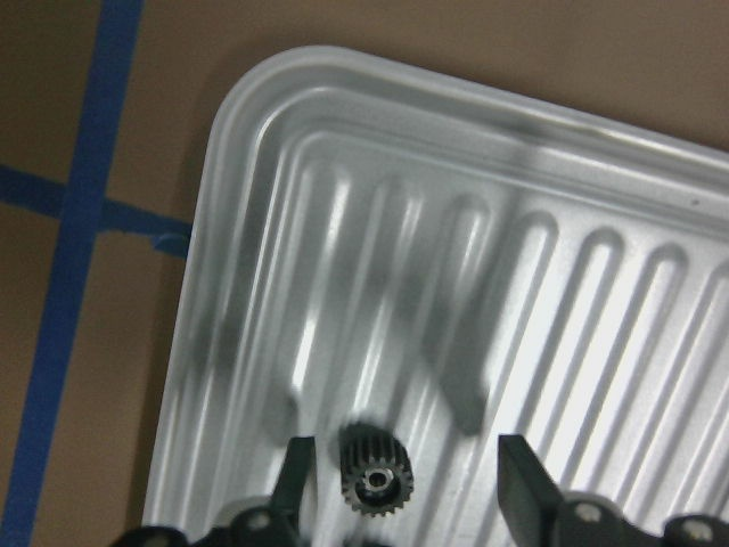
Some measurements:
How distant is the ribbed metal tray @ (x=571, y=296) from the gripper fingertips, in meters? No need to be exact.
0.07 m

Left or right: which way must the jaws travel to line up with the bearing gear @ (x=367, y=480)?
left

